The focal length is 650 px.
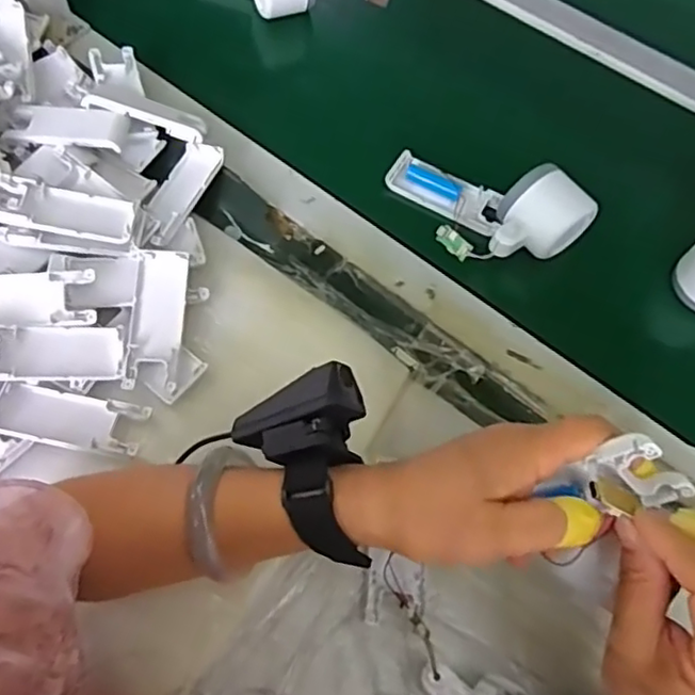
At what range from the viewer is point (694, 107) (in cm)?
63.1

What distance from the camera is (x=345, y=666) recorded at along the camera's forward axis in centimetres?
39.8

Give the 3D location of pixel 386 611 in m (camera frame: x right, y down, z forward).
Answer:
(0.023, 0.163, 0.407)

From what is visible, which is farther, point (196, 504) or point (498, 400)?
point (498, 400)

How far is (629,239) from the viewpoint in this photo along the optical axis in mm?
773

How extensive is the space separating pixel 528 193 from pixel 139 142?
0.322 metres

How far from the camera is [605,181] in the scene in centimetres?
77.7

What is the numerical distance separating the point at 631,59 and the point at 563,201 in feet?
0.767

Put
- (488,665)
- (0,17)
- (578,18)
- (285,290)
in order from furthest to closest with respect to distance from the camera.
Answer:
(578,18)
(0,17)
(285,290)
(488,665)

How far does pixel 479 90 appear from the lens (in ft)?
2.605

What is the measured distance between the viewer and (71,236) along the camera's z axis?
0.466m

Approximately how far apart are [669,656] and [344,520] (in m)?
0.150

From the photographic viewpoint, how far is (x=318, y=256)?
0.524 m

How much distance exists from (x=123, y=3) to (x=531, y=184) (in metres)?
0.460

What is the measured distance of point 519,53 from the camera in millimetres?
772

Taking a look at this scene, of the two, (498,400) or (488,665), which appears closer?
(488,665)

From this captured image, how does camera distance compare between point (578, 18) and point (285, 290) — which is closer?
point (285, 290)

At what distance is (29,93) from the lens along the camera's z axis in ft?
1.733

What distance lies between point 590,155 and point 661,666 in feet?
2.025

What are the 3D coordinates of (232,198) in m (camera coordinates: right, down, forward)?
(-0.097, -0.125, 0.532)

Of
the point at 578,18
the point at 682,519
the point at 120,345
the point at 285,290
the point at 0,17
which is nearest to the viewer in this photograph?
the point at 682,519

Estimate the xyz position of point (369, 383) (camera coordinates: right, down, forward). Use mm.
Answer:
(14, 25, 472)

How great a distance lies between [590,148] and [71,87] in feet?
1.868
